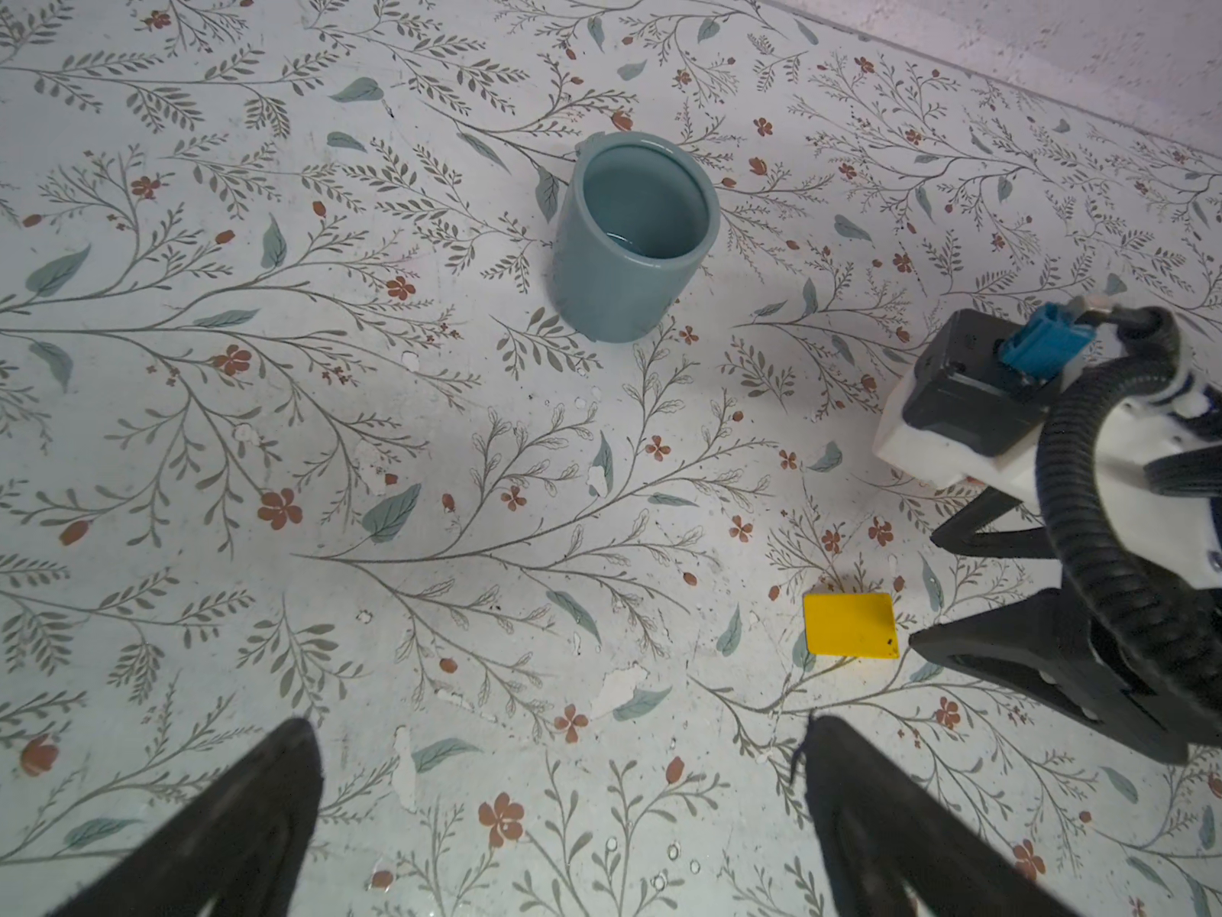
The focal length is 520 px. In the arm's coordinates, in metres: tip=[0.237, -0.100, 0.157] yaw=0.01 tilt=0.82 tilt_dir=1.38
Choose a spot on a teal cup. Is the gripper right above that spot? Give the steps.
Teal cup: pixel (638, 221)
Where the gripper would land: (490, 688)
Error right in the image ≈ 0.072 m
Error up in the image ≈ 0.236 m
Image right, in the arm's axes = (cos(yaw), sin(yaw)) = (cos(0.01), sin(0.01)) = (1.000, 0.010)
Image up, in the arm's axes = (-sin(yaw), cos(yaw)) = (-0.010, 1.000)
Move = error right * image right + error up * image up = 0.072 * (1.000, 0.010) + 0.236 * (-0.010, 1.000) = (0.070, 0.237) m
New position = tip + move = (0.237, -0.100) + (0.070, 0.237) = (0.307, 0.137) m
Distance to move = sqrt(0.070^2 + 0.237^2) = 0.247 m
Lined up (within 0.02 m)? 0.247 >= 0.02, so no
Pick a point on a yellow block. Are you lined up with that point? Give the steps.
Yellow block: pixel (848, 622)
Where the gripper would land: (490, 688)
Error right in the image ≈ 0.187 m
Error up in the image ≈ 0.027 m
Image right, in the arm's axes = (cos(yaw), sin(yaw)) = (cos(0.01), sin(0.01)) = (1.000, 0.010)
Image up, in the arm's axes = (-sin(yaw), cos(yaw)) = (-0.010, 1.000)
Move = error right * image right + error up * image up = 0.187 * (1.000, 0.010) + 0.027 * (-0.010, 1.000) = (0.187, 0.029) m
New position = tip + move = (0.237, -0.100) + (0.187, 0.029) = (0.424, -0.071) m
Distance to move = sqrt(0.187^2 + 0.029^2) = 0.189 m
Lined up (within 0.02 m)? 0.189 >= 0.02, so no
